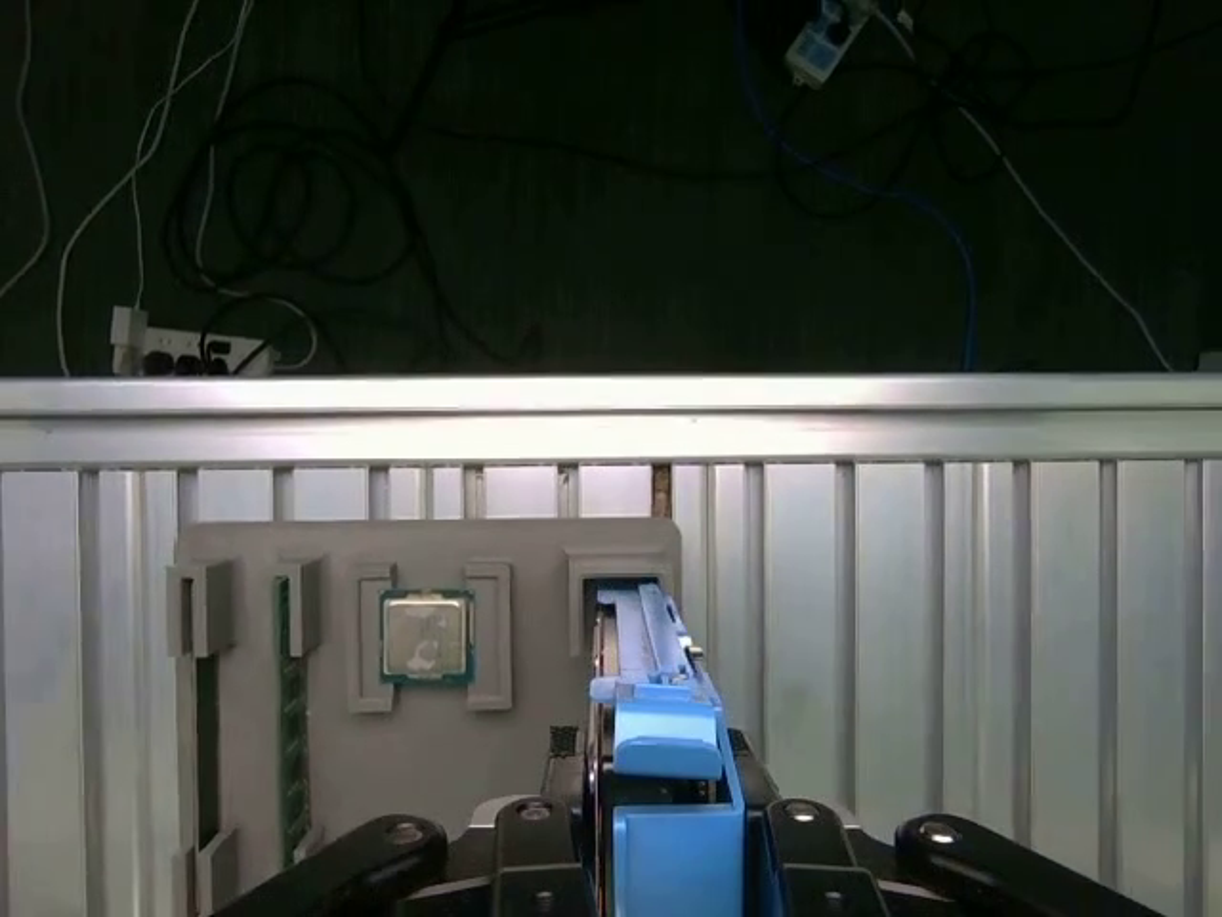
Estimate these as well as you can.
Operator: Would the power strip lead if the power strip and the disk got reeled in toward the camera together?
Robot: No
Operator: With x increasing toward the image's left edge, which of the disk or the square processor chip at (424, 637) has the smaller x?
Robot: The disk
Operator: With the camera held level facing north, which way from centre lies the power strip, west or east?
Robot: West
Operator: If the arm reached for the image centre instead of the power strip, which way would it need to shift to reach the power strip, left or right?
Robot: Left
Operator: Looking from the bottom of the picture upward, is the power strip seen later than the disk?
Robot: Yes
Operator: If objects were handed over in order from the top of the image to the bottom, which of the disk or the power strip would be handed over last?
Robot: The disk
